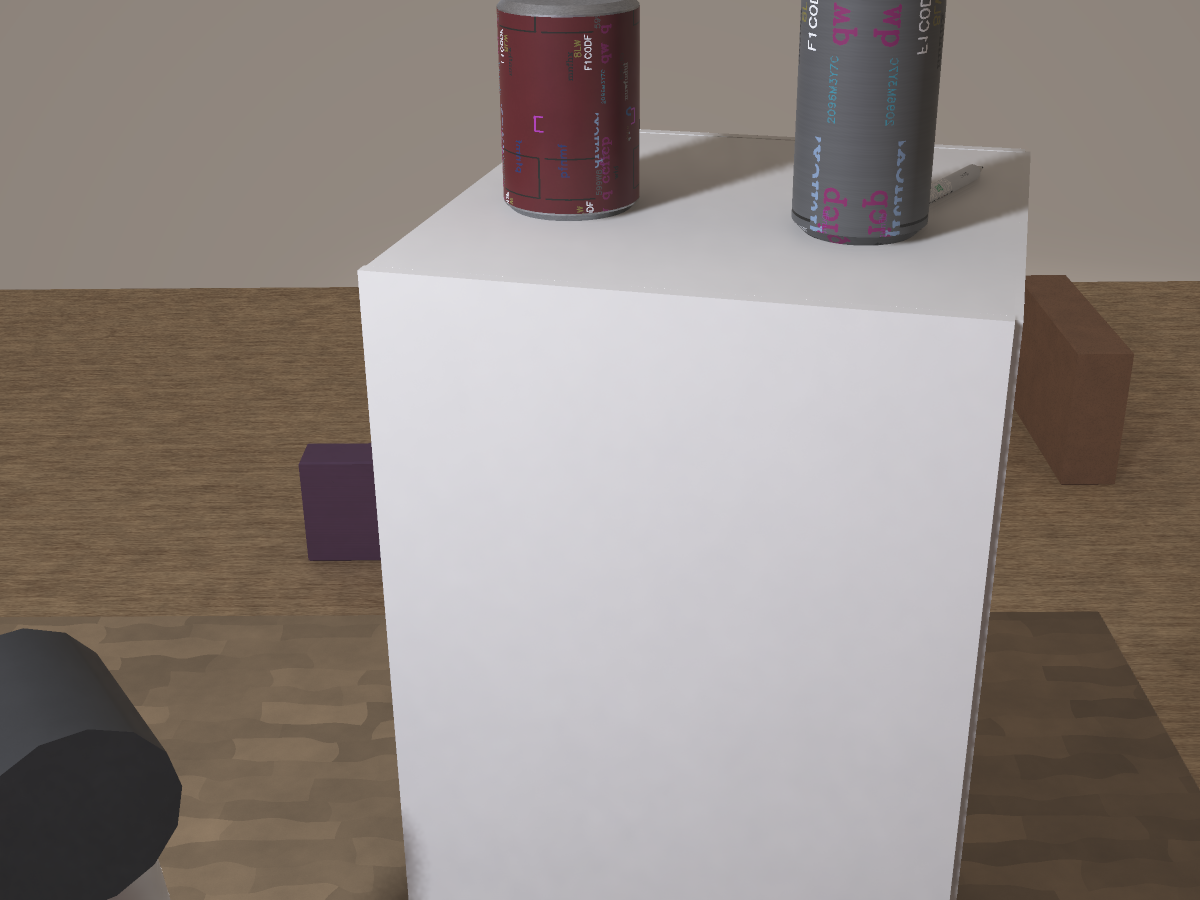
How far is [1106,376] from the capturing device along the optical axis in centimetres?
349.7

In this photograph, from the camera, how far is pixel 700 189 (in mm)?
845

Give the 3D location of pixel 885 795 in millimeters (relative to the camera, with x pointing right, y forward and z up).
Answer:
(145, 761, -175)

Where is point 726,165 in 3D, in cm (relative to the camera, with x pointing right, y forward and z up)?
(7.5, 89.3, 16.9)

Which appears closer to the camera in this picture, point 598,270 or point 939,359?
point 939,359

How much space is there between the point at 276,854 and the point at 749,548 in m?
0.607

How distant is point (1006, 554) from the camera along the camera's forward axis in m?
3.311

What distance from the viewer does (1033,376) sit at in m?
3.845

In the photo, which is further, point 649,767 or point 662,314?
point 649,767

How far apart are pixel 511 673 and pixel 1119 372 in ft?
9.824

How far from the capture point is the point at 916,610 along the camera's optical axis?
71.3 cm

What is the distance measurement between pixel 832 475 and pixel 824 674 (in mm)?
109

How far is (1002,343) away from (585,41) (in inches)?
10.24

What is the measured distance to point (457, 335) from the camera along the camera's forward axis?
2.352ft

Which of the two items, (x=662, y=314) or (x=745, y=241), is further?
(x=745, y=241)

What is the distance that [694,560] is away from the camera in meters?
0.734

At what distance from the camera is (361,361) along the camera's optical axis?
4.405m
